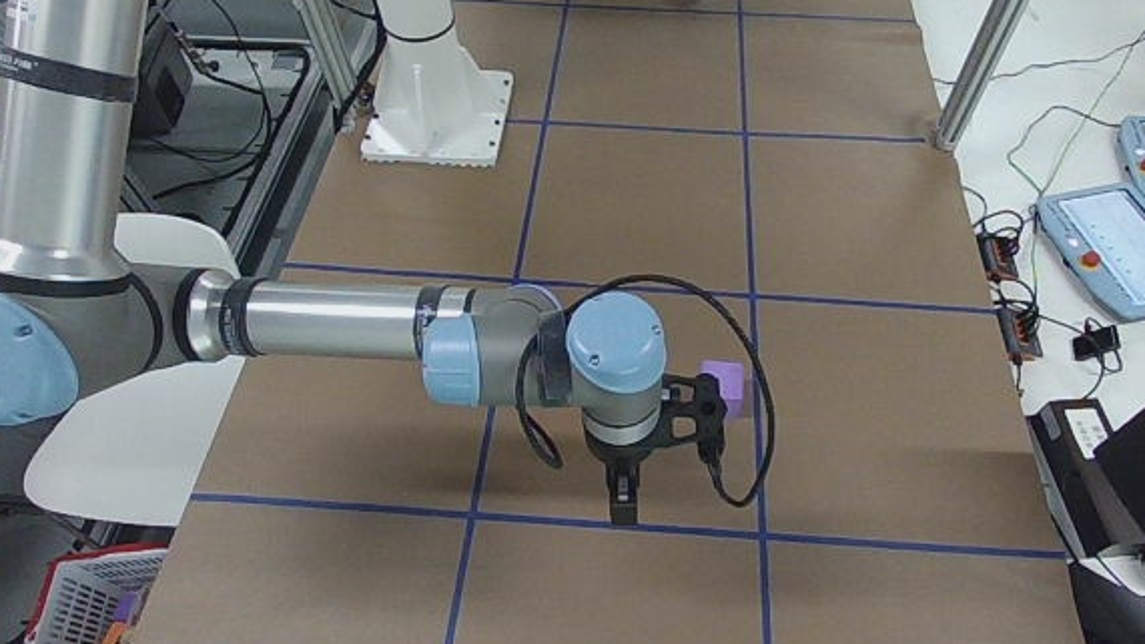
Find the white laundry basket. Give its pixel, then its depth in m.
(89, 600), 1.651 m
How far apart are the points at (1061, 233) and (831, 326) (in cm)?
56.9
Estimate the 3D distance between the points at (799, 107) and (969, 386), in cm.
66.6
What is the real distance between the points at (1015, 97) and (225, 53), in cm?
264.2
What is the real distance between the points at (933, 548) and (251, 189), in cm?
217.2
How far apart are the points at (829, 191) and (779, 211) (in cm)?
11.1
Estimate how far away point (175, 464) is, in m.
1.47
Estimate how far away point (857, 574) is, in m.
0.97
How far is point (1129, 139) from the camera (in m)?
1.56
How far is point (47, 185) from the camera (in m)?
0.56
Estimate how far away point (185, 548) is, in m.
0.99
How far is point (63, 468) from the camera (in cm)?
145.6
